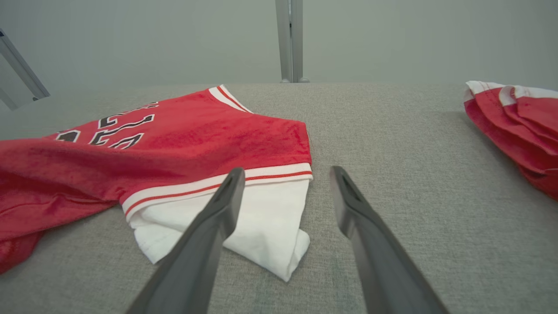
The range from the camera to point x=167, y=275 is 5.8cm.
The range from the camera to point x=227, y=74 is 65.3cm.
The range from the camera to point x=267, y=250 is 14.3cm.
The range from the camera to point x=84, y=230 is 17.9cm.
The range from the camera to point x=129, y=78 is 70.1cm.
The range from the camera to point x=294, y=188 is 17.7cm.
